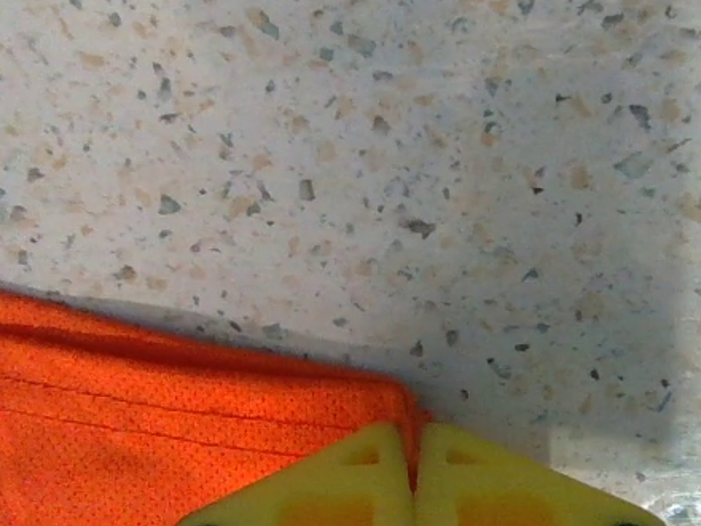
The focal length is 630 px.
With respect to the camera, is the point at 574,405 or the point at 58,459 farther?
the point at 58,459

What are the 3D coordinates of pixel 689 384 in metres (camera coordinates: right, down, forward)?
(0.049, 0.018, 0.088)

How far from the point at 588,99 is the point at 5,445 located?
115 mm

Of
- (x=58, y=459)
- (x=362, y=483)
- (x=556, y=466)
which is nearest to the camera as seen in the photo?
(x=362, y=483)

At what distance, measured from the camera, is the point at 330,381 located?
10.0cm

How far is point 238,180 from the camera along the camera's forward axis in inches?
3.91

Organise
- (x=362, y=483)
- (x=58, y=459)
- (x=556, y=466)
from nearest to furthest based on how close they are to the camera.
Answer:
(x=362, y=483)
(x=556, y=466)
(x=58, y=459)

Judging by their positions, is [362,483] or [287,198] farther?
[287,198]

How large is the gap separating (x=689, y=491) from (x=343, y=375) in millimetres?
55

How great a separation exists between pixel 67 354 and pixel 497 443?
7.3 cm

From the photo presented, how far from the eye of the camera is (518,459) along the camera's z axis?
7.8 cm

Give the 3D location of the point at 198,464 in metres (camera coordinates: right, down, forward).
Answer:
(-0.025, 0.034, 0.110)

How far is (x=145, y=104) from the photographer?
0.330 feet

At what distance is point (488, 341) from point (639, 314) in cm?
2.2

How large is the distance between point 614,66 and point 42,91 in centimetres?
9.0

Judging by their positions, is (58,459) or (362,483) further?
(58,459)

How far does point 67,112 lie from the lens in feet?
0.343

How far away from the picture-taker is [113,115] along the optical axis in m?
0.102

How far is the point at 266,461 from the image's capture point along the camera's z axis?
0.106 m

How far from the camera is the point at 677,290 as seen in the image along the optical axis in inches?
3.37

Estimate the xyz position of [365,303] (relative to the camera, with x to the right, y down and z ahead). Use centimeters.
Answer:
(0.3, 0.6, 9.8)

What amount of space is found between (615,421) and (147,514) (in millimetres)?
81

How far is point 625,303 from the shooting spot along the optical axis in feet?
0.288
